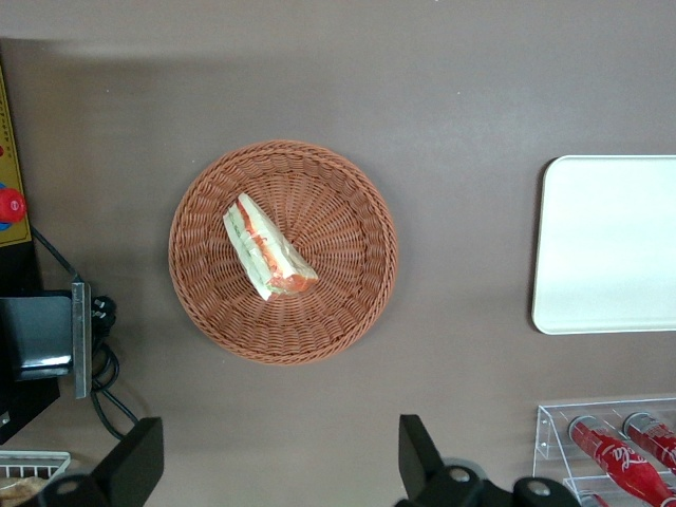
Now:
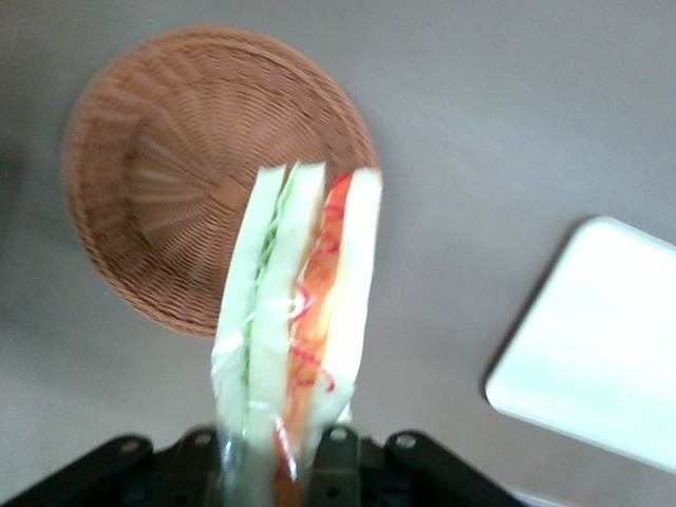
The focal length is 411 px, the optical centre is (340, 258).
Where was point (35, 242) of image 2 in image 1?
[163, 343]
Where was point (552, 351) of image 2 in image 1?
[572, 271]
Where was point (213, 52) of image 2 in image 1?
[242, 164]
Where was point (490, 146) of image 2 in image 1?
[452, 143]
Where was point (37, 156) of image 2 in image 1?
[147, 282]
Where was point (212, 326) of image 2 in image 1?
[308, 351]
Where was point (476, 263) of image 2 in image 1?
[481, 229]
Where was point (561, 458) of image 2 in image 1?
[625, 356]
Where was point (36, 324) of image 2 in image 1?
[182, 405]
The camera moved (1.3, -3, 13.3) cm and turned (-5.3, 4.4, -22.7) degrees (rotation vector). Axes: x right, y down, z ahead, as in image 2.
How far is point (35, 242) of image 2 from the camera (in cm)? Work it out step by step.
Match in image 1: (163, 343)
Lens distortion: small
Without the rotation = (163, 343) rotated by (5.3, -4.4, 22.7) degrees = (114, 224)
Shift in x = 114 − 35 = 79 px
Pixels from centre = 114 − 340 = -226 px
Depth = (focal length × move right − pixels from centre × move ahead) ÷ shift = (411 × 1.3 − (-226) × 13.3) ÷ 79 = (534.3 − (-3005.8)) ÷ 79 = 3540.1 ÷ 79 = 44.8 cm
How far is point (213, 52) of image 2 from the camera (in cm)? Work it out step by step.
Match in image 1: (242, 164)
Lens distortion: small
Without the rotation = (242, 164) rotated by (5.3, -4.4, 22.7) degrees = (259, 83)
Shift in x = 259 − 213 = 46 px
Pixels from centre = 259 − 340 = -81 px
Depth = (focal length × move right − pixels from centre × move ahead) ÷ shift = (411 × 1.3 − (-81) × 13.3) ÷ 46 = (534.3 − (-1077.3)) ÷ 46 = 1611.6 ÷ 46 = 35.0 cm
